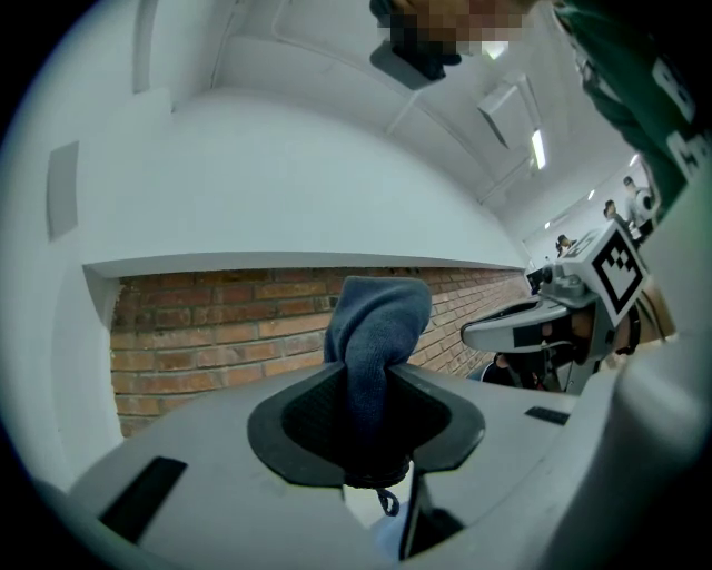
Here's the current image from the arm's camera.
which one closer to camera, pixel <305, 188> or pixel <456, 207>? It looks like pixel <305, 188> is nearer.
Where along the depth axis is pixel <235, 224>, counting from the camera? Give it in inches. That's 13.6 inches.
Less than 200 inches from the camera: is that where pixel <467, 178> is? Reply YES or NO. YES
So how far away from us is pixel <401, 204> in this picture? Give it in inches. I'd estimate 30.6 inches.
How much distance separates the camera from pixel <454, 285>? Give it in inches. Estimated at 40.1 inches.
Now find how far pixel <305, 188> is from pixel <402, 216>. Give it in inches. Best guess: 17.5 inches.
From this vantage point, how far off is pixel <402, 216>? Give it in inches. It's roughly 28.8 inches from the lens.
